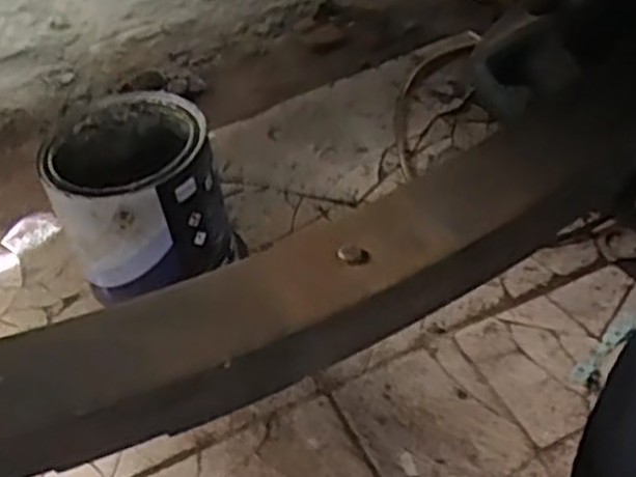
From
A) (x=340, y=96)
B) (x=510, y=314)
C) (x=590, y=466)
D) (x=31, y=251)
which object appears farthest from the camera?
(x=340, y=96)

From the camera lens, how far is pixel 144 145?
2.596 feet

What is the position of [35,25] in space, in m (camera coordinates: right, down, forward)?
(-0.412, -0.311, 1.163)

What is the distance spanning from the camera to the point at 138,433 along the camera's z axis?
1.219 feet

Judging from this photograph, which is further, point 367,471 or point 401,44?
point 401,44

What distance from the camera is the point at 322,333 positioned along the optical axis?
0.41 meters

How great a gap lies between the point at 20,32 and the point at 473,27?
2.109ft

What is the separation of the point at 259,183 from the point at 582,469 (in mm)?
514

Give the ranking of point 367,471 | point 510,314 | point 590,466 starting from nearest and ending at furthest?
point 590,466 < point 367,471 < point 510,314

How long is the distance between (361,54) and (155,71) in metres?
0.26

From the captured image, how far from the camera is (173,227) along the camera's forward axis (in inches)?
26.96

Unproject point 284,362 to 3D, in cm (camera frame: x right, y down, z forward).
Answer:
(-1.7, 6.3, 40.9)

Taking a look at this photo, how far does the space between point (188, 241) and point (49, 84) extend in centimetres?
46.1

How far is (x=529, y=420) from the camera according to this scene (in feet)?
2.09

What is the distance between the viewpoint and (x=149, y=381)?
1.210 ft

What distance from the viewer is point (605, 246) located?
0.76m

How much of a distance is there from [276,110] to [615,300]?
438 millimetres

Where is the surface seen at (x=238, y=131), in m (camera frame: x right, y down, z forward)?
(-0.092, -0.124, 0.921)

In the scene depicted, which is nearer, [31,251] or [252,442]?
[252,442]

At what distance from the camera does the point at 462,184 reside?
0.47 meters

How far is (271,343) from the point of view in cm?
39.8

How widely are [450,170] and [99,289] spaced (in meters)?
0.41
